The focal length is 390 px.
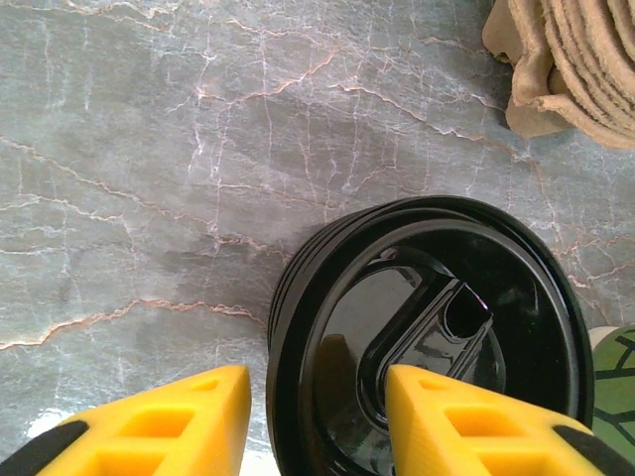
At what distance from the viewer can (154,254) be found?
0.14 metres

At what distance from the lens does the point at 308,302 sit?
0.339 ft

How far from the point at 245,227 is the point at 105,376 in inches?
2.89

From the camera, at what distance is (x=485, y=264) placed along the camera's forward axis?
123mm

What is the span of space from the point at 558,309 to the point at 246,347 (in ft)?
0.35

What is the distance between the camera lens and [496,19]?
17.1 centimetres

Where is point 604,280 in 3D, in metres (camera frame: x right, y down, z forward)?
(0.150, 0.021, 0.198)

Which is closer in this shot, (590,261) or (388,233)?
(388,233)

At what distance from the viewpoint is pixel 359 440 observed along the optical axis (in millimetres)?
110

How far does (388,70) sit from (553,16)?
65mm

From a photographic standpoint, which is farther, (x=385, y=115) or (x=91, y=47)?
(x=385, y=115)

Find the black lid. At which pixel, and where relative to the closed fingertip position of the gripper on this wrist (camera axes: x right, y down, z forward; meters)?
(437, 346), offset (0.039, 0.000, 0.031)

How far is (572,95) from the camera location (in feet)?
0.43

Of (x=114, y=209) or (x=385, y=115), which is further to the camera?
(x=385, y=115)

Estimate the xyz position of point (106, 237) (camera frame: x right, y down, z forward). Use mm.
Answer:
(-75, -1, 141)

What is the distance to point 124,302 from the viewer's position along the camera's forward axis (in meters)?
0.14

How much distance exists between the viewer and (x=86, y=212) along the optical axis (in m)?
0.14

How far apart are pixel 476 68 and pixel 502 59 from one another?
0.045 feet
